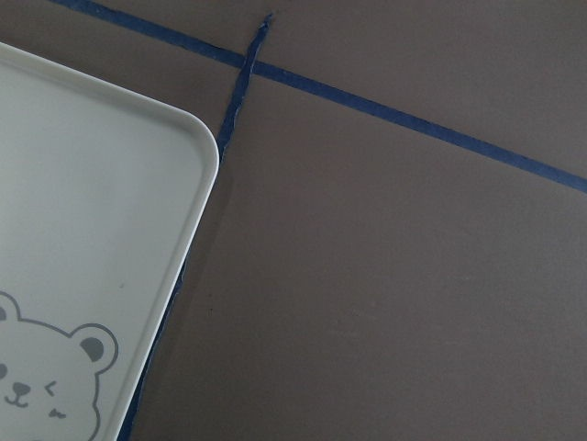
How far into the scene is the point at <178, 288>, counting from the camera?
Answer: 29.8 centimetres
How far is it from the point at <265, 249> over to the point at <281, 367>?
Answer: 8.5 centimetres
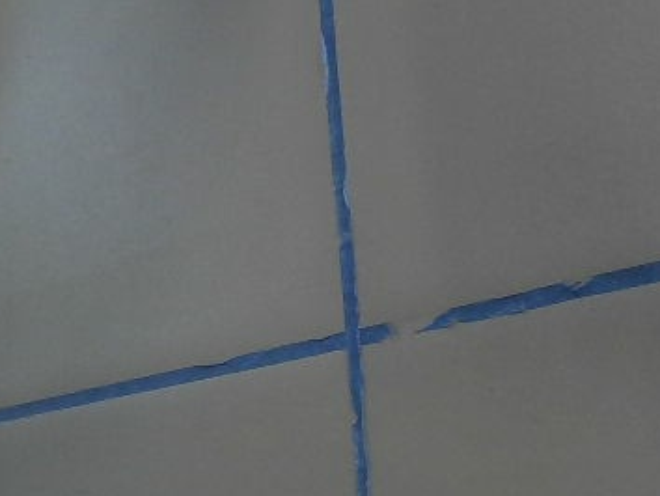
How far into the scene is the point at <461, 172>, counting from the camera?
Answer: 47.3 centimetres
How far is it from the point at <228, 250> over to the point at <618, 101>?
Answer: 25.1 centimetres
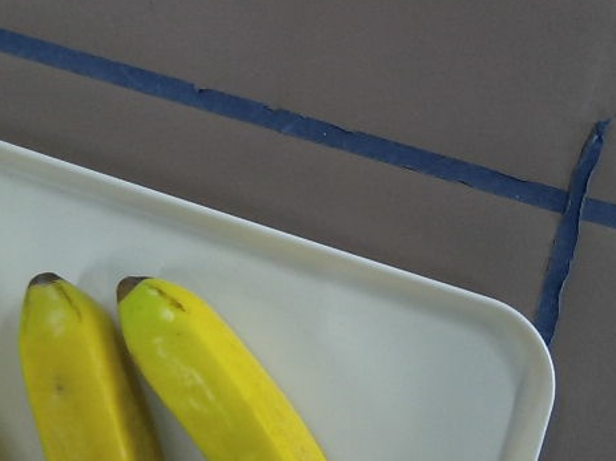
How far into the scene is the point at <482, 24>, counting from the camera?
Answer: 27.0 centimetres
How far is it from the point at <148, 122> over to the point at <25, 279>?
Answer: 8.2 centimetres
